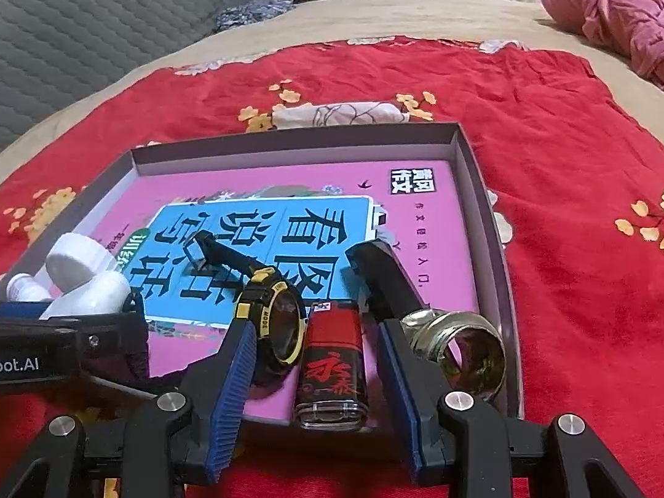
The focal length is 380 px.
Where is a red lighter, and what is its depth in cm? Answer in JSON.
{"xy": [331, 398], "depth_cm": 11.1}
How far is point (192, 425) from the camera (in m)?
0.071
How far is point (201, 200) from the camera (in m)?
0.290
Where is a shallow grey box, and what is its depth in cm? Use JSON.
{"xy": [412, 140], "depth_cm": 28.0}
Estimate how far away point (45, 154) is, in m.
0.455
